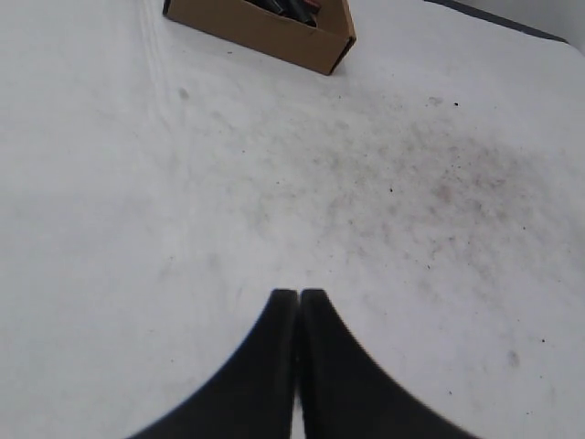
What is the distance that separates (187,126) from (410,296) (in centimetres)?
17.6

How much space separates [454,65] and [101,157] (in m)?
0.44

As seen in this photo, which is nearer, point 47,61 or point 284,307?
point 284,307

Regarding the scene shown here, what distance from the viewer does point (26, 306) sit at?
0.18 meters

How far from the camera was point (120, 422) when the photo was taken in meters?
0.17

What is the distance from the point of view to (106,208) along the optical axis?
0.23 meters

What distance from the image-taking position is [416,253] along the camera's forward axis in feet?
1.00

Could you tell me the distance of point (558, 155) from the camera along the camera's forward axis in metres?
0.50

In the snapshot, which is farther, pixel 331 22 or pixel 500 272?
pixel 331 22

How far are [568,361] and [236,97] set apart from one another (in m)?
0.29

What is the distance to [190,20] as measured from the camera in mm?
354

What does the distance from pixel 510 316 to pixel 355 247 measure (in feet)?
0.39

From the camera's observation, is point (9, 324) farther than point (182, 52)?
No

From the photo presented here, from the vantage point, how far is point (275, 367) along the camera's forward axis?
78 millimetres

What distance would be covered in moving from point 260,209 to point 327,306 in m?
0.17

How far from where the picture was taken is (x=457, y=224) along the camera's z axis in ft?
1.13

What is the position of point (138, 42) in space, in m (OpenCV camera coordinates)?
(-0.109, -0.111, 0.321)

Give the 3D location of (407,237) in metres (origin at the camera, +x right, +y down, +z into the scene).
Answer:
(0.078, 0.026, 0.311)

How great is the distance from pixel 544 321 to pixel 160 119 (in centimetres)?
29.3

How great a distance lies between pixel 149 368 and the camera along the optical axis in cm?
19.0

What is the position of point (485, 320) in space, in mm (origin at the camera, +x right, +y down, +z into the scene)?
(124, 78, 293)

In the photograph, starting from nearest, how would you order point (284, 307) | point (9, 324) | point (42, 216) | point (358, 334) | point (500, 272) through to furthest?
point (284, 307) → point (9, 324) → point (42, 216) → point (358, 334) → point (500, 272)

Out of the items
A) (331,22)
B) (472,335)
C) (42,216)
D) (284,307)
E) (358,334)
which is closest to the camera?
(284,307)
